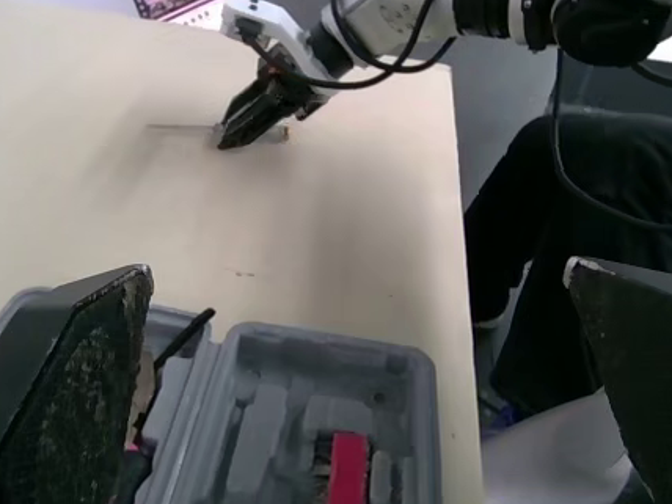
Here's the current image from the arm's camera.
depth order point (661, 303) vs point (319, 115) - farther: Point (319, 115).
lens-to-point (429, 16) distance: 43.7 cm.
point (286, 398) distance from lens: 32.2 cm.
point (437, 294) vs point (613, 398) nearer camera: Point (613, 398).
range to point (402, 40): 46.4 cm.
